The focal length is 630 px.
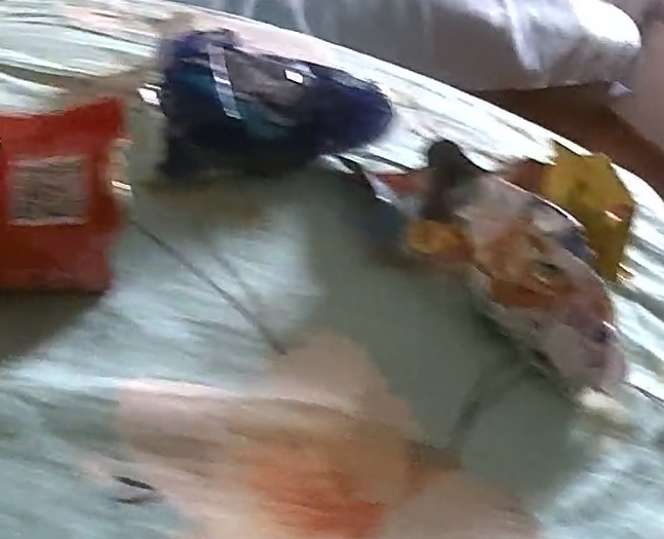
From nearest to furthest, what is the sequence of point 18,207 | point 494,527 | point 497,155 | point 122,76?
point 18,207
point 494,527
point 122,76
point 497,155

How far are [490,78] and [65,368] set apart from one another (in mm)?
981

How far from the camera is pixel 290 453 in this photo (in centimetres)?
15.1

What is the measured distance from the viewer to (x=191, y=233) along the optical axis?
20.4 centimetres

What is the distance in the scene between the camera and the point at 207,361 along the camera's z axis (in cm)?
16.5

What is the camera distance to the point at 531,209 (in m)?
0.20

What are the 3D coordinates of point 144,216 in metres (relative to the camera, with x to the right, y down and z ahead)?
(-0.061, -0.019, 0.203)

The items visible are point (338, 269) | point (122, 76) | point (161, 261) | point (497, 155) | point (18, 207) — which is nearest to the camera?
point (18, 207)

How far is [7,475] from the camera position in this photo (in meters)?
0.12

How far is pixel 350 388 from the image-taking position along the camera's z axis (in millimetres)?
175

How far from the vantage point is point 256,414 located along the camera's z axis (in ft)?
0.51

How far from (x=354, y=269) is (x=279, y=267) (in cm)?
2.8

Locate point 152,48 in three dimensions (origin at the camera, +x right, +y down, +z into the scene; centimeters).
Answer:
(-9.0, -11.8, 30.7)

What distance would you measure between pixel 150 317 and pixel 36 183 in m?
0.05

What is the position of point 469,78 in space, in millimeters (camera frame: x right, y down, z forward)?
(210, -306, 952)

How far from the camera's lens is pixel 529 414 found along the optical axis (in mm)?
193

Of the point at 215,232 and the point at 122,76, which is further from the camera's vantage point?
the point at 122,76

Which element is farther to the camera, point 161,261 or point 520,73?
point 520,73

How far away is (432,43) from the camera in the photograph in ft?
2.61

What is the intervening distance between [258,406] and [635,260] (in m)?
0.24

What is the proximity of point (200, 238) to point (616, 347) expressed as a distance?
14.3 centimetres

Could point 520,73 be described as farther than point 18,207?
Yes

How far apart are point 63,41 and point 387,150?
6.73 inches
